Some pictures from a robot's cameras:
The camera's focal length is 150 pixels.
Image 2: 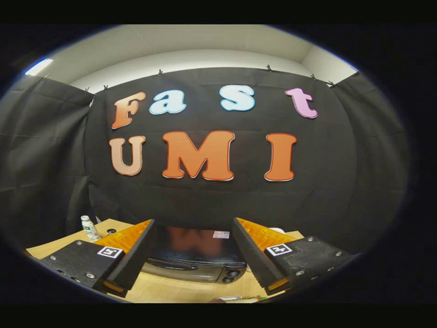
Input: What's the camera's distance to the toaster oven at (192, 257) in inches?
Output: approx. 12.7 inches
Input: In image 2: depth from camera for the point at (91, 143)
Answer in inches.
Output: approx. 34.4 inches
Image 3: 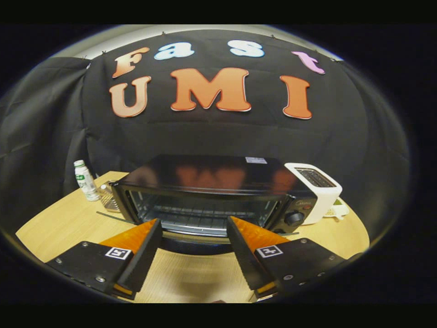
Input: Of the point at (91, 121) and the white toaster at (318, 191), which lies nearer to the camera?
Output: the white toaster at (318, 191)
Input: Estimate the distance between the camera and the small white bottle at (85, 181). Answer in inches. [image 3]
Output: approx. 15.4 inches
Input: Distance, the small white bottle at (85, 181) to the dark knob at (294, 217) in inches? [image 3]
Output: approx. 25.4 inches
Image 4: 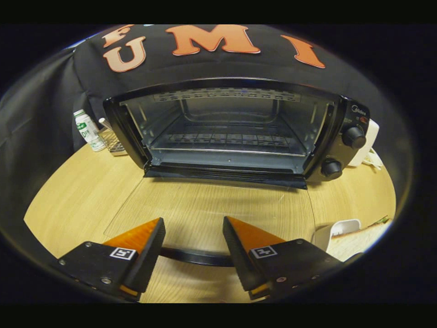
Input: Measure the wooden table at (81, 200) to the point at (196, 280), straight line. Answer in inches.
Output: approx. 12.6 inches
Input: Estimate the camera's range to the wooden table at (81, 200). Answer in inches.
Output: approx. 8.8 inches
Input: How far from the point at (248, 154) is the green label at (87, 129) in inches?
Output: approx. 20.5 inches
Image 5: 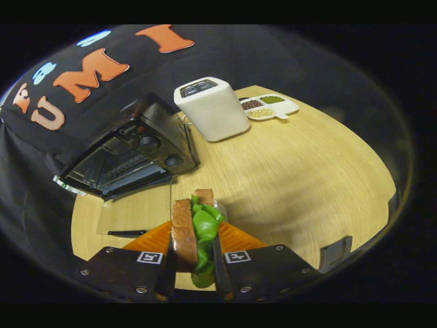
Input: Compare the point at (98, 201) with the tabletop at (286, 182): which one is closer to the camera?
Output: the tabletop at (286, 182)
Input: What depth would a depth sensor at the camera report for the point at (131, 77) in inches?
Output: approx. 19.1 inches
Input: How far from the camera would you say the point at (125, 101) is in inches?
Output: approx. 22.9 inches
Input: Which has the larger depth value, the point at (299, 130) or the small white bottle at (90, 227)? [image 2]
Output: the point at (299, 130)
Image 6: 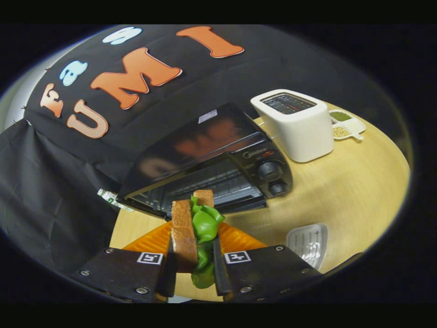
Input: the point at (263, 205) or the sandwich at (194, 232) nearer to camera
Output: the sandwich at (194, 232)
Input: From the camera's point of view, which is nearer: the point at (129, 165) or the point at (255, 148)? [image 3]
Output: the point at (255, 148)
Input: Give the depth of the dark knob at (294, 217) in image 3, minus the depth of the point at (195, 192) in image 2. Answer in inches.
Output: -23.0 inches
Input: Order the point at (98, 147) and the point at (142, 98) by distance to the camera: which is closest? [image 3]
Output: the point at (142, 98)
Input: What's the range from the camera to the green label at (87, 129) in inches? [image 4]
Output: approx. 13.9 inches
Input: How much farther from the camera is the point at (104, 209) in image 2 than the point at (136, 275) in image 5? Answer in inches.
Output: 32.8 inches
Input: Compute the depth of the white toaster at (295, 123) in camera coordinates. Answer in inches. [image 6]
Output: approx. 8.8 inches
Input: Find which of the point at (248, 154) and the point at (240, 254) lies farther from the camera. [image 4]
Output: the point at (248, 154)
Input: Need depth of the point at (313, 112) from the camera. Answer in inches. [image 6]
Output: approx. 7.9 inches
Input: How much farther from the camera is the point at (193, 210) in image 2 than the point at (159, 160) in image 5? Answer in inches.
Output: 20.9 inches
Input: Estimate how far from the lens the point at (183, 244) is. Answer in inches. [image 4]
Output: approx. 6.5 inches
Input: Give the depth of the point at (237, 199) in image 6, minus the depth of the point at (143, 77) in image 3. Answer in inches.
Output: -12.5 inches
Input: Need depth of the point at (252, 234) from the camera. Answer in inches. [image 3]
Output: approx. 4.3 inches
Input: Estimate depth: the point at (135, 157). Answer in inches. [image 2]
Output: approx. 32.3 inches
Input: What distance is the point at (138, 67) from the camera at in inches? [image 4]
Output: approx. 20.5 inches
